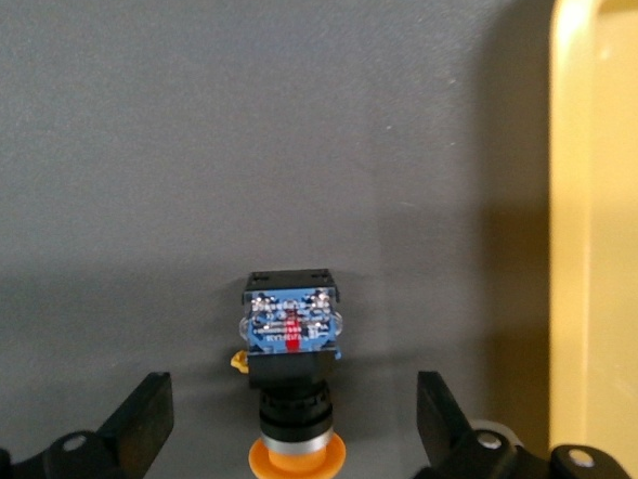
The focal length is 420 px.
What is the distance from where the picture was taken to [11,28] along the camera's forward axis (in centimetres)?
15.2

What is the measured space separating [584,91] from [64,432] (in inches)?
9.67

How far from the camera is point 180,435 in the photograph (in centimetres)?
18.7

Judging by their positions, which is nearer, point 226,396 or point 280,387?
point 280,387

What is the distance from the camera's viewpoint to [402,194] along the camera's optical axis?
0.176 meters

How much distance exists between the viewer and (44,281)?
169mm

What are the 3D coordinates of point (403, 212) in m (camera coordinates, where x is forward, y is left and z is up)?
(0.177, -0.036, 0.011)

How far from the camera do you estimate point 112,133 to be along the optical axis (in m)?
0.162

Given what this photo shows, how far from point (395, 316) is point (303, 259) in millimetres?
48

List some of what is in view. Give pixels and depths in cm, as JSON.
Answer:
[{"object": "yellow-capped button", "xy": [289, 358], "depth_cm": 15.7}, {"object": "yellow tray", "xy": [604, 248], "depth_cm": 18.4}]

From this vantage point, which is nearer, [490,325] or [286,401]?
[286,401]

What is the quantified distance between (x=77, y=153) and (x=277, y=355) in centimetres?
11.1

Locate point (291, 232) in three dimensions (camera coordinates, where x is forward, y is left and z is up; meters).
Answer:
(0.175, 0.011, 0.003)

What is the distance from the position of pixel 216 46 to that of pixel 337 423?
0.170 meters

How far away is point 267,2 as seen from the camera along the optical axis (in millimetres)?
159

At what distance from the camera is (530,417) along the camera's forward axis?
200 mm

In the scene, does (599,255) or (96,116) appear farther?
(599,255)

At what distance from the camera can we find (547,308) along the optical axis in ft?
0.624
